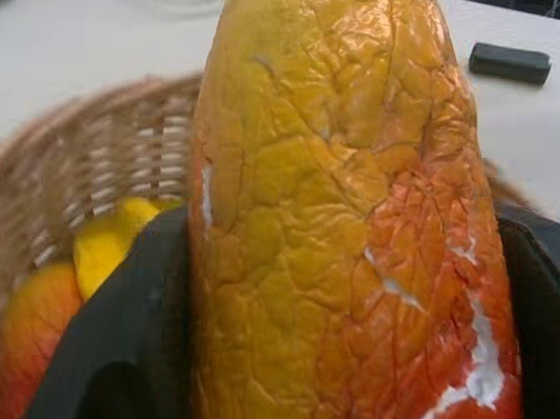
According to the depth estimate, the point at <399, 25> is 7.3 cm from the camera.
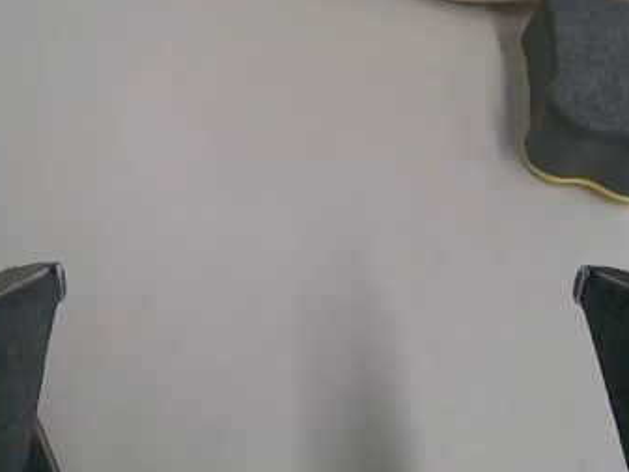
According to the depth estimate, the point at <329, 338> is 16.2 cm from the camera.
